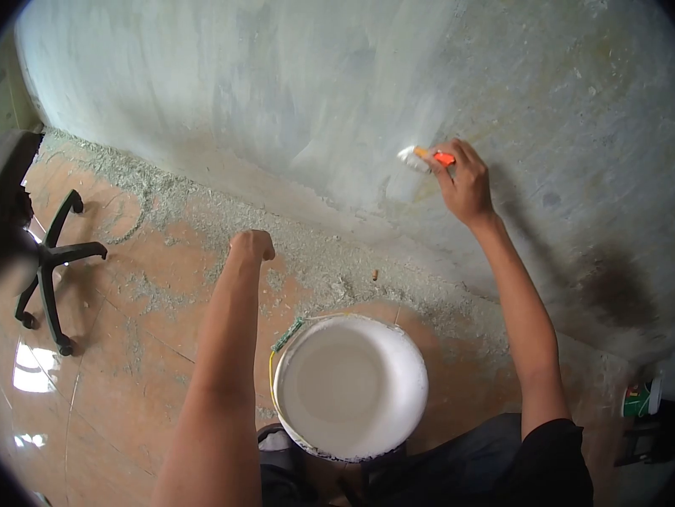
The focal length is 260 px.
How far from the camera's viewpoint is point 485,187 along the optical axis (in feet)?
0.928

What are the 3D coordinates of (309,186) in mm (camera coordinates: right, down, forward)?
(-68, -160, 604)

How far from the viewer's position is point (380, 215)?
60.7 centimetres

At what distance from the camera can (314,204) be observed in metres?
0.658

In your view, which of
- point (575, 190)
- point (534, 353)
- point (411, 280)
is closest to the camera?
point (534, 353)

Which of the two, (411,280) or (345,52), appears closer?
(345,52)

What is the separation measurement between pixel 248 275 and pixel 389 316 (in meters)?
0.479

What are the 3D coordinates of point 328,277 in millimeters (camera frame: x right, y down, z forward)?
(-25, 64, 702)

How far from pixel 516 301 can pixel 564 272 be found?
17.70 inches

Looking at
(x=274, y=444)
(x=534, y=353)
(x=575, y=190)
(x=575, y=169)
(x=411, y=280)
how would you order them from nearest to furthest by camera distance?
(x=534, y=353)
(x=575, y=169)
(x=575, y=190)
(x=274, y=444)
(x=411, y=280)

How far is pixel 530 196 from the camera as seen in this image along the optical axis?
0.386 m

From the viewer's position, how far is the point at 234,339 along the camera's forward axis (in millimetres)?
236

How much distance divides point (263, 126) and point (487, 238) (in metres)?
0.457

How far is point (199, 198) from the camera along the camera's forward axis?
2.342ft

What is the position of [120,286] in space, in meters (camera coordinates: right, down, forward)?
(-0.626, 0.097, 0.546)

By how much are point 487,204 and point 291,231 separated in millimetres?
546

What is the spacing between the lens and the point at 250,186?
67.6cm

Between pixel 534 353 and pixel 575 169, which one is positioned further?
pixel 575 169

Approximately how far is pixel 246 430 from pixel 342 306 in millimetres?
515

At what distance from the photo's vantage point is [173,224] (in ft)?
2.171

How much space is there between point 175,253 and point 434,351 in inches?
31.24

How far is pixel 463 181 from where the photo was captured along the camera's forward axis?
0.275 metres
